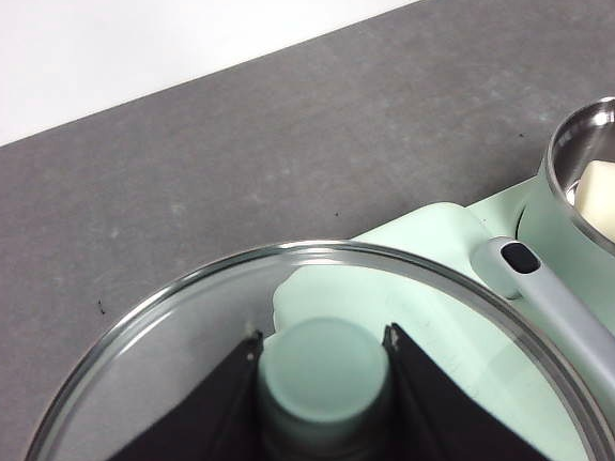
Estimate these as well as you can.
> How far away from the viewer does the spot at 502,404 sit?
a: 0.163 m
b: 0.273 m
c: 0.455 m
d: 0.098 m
a
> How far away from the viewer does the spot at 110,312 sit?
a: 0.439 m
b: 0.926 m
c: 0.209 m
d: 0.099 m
a
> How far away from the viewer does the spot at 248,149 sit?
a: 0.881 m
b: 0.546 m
b
